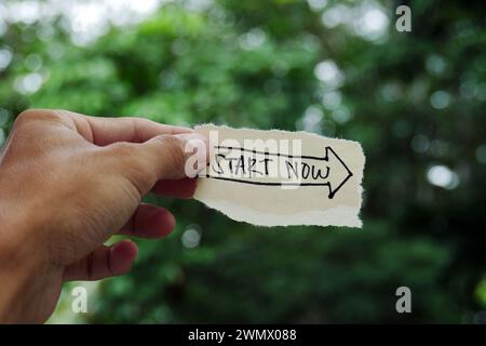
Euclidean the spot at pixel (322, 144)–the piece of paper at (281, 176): 2.8 cm.
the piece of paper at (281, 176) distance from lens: 51.2 cm.
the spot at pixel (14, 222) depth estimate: 44.7 cm.
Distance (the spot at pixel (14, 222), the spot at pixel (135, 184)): 6.1 cm.
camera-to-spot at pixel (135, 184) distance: 46.9 cm.
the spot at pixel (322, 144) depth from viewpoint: 50.9 cm.
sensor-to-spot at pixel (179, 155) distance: 48.9 cm.
